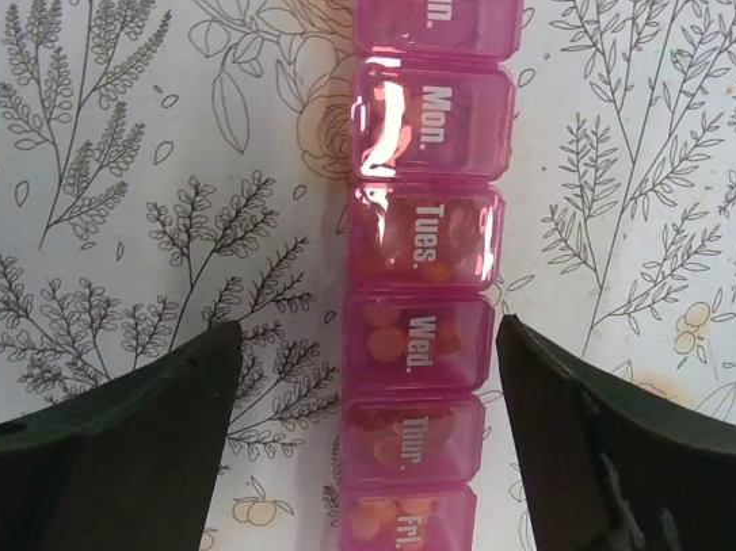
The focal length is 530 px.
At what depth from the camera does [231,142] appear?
0.140 m

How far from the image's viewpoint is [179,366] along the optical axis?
0.108 metres

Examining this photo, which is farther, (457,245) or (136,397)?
(457,245)

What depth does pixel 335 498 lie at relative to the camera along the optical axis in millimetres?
173

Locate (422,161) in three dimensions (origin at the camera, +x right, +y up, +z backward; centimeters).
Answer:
(1.3, 2.7, -12.6)

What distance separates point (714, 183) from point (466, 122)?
0.316 ft

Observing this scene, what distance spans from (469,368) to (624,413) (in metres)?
0.060

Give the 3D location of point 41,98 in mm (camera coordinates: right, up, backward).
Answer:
(-81, 44, -131)

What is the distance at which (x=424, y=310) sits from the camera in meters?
0.136

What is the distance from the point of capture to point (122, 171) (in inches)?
5.43

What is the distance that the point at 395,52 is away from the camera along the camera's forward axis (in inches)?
4.74

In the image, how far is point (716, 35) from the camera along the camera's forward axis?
0.154 metres

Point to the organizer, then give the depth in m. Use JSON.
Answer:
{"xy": [426, 286], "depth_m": 0.135}

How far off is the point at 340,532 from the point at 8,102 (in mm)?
142

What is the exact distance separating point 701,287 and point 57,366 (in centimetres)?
20.1

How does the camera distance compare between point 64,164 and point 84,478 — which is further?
point 64,164

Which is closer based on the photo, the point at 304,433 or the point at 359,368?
the point at 359,368

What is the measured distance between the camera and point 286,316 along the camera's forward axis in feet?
0.508
